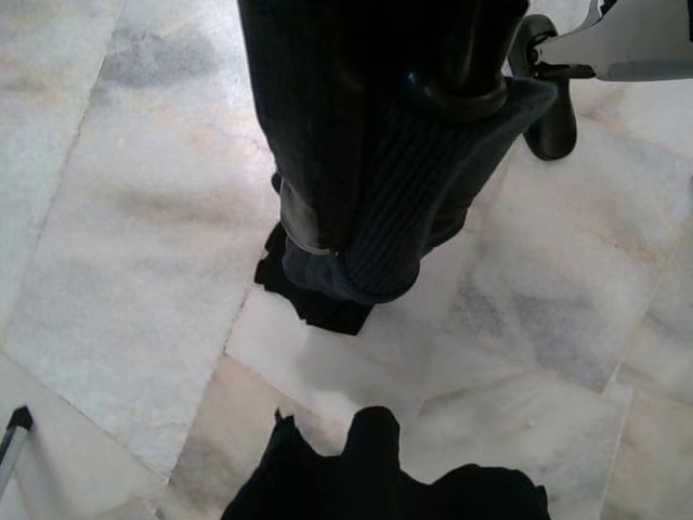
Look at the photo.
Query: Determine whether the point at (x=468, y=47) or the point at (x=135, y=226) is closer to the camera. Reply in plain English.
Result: The point at (x=468, y=47), I think.
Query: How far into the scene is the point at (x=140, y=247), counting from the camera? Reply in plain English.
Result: It's 587 millimetres away.
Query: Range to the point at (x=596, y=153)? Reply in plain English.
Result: About 553 millimetres from the camera.
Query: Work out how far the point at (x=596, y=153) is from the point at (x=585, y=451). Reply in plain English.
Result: Close to 398 millimetres.
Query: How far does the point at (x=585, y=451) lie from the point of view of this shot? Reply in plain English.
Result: I'd say 579 millimetres.
